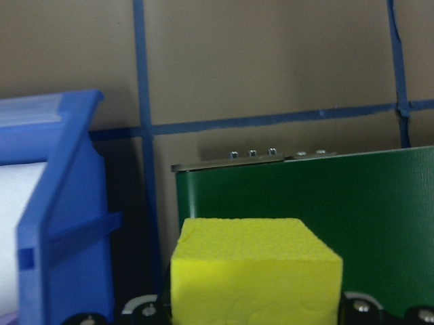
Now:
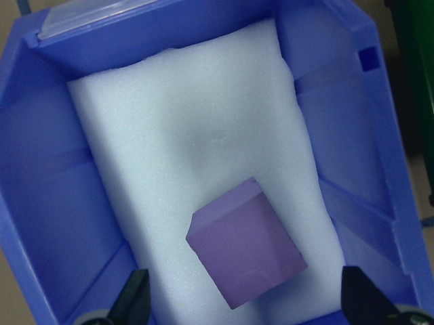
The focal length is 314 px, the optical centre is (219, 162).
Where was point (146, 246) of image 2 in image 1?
out of view
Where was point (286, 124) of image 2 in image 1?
hidden
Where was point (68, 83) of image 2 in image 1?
out of view
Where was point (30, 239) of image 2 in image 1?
out of view
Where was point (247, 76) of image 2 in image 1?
hidden
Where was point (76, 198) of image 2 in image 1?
out of view
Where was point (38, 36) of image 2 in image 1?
out of view
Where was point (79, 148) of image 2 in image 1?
out of view
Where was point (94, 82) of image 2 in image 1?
out of view
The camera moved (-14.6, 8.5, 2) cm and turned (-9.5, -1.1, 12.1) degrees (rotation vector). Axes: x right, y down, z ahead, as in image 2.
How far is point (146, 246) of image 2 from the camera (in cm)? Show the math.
Same point in image 1: out of view, so can't triangulate
Depth by eye ~ 26.4 cm
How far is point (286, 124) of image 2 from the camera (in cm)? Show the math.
Same point in image 1: hidden, so can't triangulate
Depth by eye ~ 25.1 cm
